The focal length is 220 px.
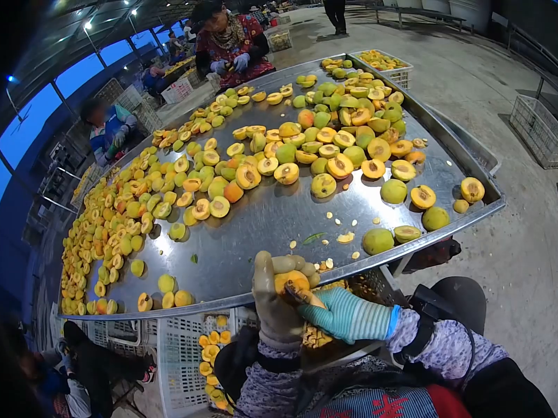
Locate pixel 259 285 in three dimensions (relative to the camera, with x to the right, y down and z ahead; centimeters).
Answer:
(-2.7, 10.1, 27.3)

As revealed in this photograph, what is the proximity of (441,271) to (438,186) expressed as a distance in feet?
1.446

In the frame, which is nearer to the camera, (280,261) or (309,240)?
(280,261)

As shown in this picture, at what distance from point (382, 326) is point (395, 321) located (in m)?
0.019

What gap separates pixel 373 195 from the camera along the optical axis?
475mm

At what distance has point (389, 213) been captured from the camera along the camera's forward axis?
0.435m

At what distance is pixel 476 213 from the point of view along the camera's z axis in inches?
11.89

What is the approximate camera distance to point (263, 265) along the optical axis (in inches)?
11.02

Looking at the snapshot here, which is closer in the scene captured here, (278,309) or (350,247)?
(278,309)

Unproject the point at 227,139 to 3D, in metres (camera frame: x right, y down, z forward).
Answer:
(-0.213, -0.279, 0.822)

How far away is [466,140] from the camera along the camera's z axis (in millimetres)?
637

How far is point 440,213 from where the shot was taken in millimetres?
357

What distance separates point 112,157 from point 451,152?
208.4 cm

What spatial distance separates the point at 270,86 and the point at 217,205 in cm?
80.9

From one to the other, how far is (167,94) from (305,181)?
3.500 metres

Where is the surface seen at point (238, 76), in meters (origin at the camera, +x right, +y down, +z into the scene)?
(-0.297, -0.866, 1.200)

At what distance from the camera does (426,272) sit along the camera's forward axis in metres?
0.671

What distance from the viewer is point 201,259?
542 mm

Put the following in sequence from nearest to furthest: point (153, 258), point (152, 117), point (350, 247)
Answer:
point (350, 247) < point (153, 258) < point (152, 117)

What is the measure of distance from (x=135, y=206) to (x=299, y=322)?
767 millimetres

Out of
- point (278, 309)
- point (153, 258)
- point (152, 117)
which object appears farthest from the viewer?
point (152, 117)

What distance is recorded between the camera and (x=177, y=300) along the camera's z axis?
0.472 metres
